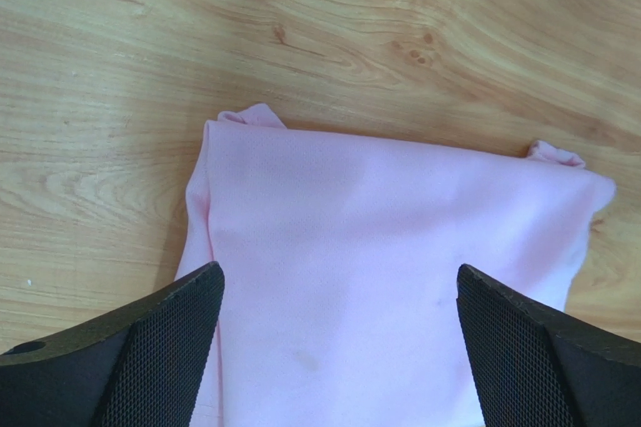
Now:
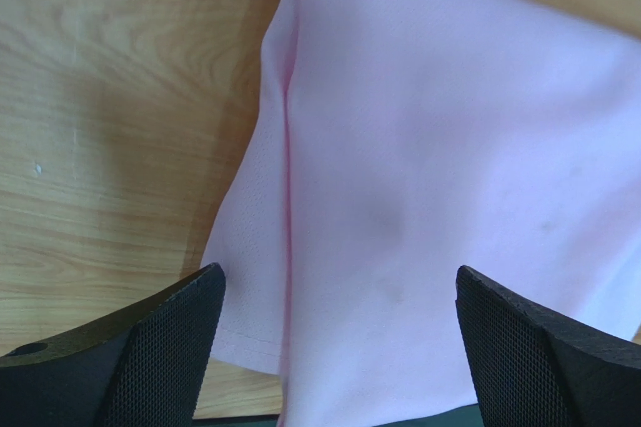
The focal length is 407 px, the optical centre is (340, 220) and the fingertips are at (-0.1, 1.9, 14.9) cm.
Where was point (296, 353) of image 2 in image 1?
[230, 414]
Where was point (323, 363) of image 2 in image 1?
[256, 424]
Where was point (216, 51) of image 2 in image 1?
[158, 191]
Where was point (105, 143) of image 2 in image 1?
[77, 260]
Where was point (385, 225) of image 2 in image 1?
[296, 310]
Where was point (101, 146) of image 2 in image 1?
[74, 263]
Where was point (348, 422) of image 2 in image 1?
out of view
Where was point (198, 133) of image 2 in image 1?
[148, 248]
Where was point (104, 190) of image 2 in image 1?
[77, 293]
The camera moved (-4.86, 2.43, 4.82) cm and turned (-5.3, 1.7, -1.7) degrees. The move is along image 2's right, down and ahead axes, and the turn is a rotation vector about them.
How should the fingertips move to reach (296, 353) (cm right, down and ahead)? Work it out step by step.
Same point in image 1: (230, 414)
Lens distortion: small
Without the rotation = (230, 414) rotated by (5.3, -1.7, 1.7) degrees = (216, 368)
Parallax in x = 216 − 296 = -80 px
Pixels from centre = 216 − 340 = -124 px
Depth = (focal length × move right − pixels from centre × move ahead) / parallax = (407 × (-4.86) − (-124) × 4.82) / (-80) = (-1978.02 − (-597.68)) / (-80) = -1380.34 / (-80) = 17.3 cm
Right of the camera = (x − centre x) × depth / focal length = (296 − 340) × 17.3 / 407 = -1.9 cm
Down from the camera = (y − centre y) × depth / focal length = (353 − 220) × 17.3 / 407 = 5.7 cm
Offset = (right, down, depth) − fingertips = (-1.9, 5.7, 17.3) − (-0.1, 1.9, 14.9) = (-1.8, 3.8, 2.4) cm
Would closing now pinch that exact spot? no
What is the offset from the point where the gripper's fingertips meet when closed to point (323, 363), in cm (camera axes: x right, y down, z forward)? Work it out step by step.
Same point in image 1: (256, 424)
Lens distortion: small
Without the rotation = (256, 424) rotated by (5.3, -1.7, 1.7) degrees = (242, 377)
Parallax in x = 242 − 323 = -81 px
Pixels from centre = 242 − 340 = -98 px
Depth = (focal length × move right − pixels from centre × move ahead) / parallax = (407 × (-4.86) − (-98) × 4.82) / (-81) = (-1978.02 − (-472.36)) / (-81) = -1505.66 / (-81) = 18.6 cm
Right of the camera = (x − centre x) × depth / focal length = (323 − 340) × 18.6 / 407 = -0.8 cm
Down from the camera = (y − centre y) × depth / focal length = (363 − 220) × 18.6 / 407 = 6.5 cm
Offset = (right, down, depth) − fingertips = (-0.8, 6.5, 18.6) − (-0.1, 1.9, 14.9) = (-0.7, 4.6, 3.7) cm
Would closing now pinch that exact spot? no
